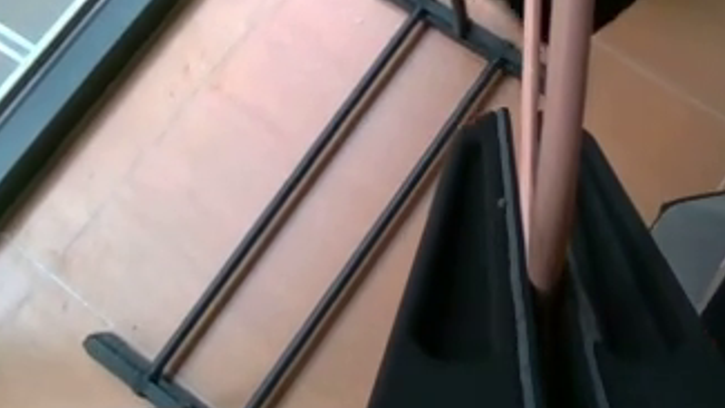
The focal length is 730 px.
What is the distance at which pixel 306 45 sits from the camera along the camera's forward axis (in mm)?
1300

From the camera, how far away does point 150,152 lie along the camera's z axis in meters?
1.318

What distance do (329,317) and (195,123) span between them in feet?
1.378

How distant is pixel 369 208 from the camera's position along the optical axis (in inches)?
47.51

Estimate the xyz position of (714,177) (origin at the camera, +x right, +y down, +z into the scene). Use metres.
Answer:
(0.554, -0.041, 1.078)

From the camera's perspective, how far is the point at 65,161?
1349 millimetres

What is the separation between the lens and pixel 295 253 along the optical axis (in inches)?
47.91

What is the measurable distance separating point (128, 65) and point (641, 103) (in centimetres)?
90.5

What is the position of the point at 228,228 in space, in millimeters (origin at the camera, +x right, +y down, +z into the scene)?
(-217, 39, 1253)

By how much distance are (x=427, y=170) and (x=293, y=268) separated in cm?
26.9

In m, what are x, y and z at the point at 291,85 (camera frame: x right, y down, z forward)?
(-0.121, -0.207, 1.290)

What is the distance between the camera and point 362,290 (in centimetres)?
117.6

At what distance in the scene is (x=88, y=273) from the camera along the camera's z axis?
4.234 feet

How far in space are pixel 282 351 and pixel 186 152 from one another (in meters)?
0.385

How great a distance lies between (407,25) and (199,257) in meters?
0.524

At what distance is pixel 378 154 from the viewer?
122.4cm

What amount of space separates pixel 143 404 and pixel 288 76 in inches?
22.98

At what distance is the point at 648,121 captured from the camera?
1.120 metres
